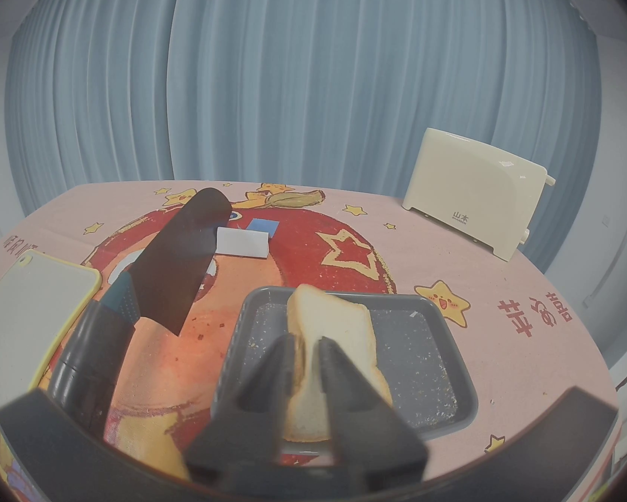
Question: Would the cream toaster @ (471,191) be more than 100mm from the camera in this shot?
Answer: yep

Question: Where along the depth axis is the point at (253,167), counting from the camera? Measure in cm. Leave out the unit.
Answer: 82.4

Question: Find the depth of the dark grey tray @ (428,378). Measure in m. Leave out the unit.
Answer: 0.105

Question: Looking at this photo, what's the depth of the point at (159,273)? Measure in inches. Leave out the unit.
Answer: 4.0

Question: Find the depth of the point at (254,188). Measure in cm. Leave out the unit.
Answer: 37.1

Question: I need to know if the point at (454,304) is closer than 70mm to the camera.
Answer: nope

